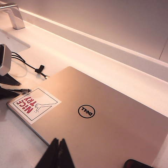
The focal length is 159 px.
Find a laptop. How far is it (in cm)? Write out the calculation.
Location: (101, 122)
Edges: (28, 93), (154, 159)
Apparent size = sqrt((154 - 28)**2 + (159 - 93)**2) = 142 px
True size ~ 31.0 cm
Depth = focal length * true size / apparent size = 159 * 31.0 / 142 = 34.7 cm
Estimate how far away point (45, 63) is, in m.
0.559
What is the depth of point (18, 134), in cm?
34.3
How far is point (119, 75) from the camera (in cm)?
51.4
